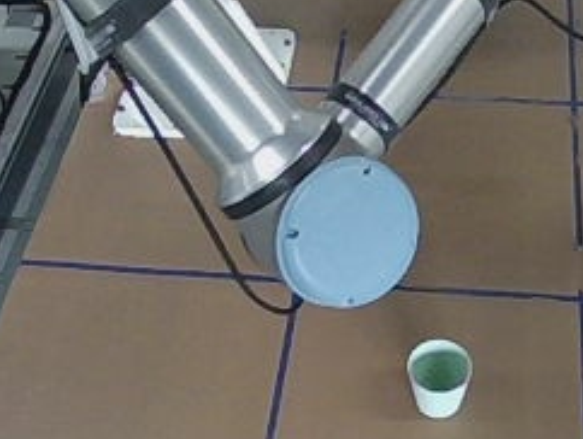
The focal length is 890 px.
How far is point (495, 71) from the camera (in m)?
1.516
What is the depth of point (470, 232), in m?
1.310
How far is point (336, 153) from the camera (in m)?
0.672
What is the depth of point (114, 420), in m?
1.131
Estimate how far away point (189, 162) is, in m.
1.389
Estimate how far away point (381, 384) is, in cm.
116.0
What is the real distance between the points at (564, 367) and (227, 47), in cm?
68.7
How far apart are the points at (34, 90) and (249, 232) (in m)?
2.173
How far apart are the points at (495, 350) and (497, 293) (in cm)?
9.2
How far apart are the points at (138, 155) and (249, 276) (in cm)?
30.8
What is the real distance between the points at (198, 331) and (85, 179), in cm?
34.8
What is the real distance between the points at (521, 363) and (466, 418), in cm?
11.3
